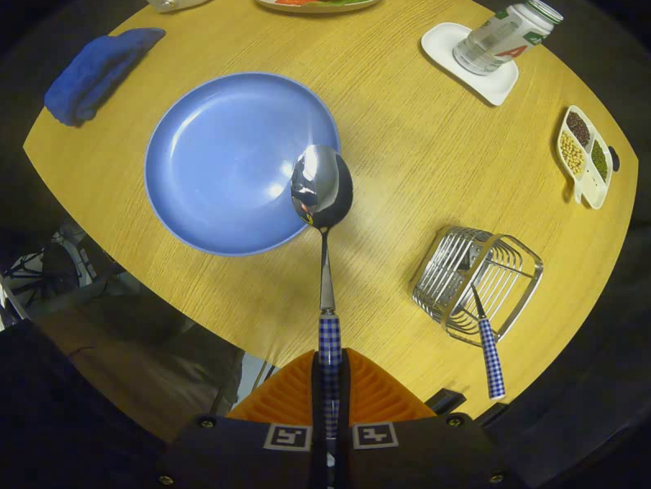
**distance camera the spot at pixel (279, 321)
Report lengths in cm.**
28.8 cm.

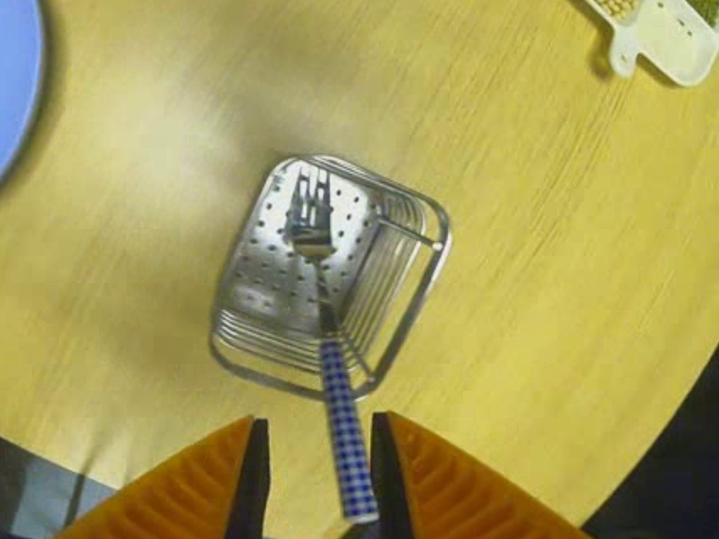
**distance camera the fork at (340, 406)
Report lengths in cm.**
21.2 cm.

